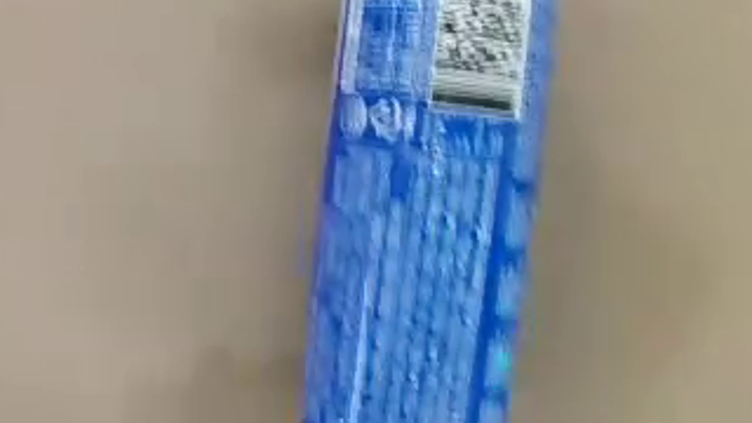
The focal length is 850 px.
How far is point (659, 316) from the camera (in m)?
0.24
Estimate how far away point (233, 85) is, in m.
0.23
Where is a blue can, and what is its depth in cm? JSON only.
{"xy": [431, 191], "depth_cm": 18.6}
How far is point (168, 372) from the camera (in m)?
0.23
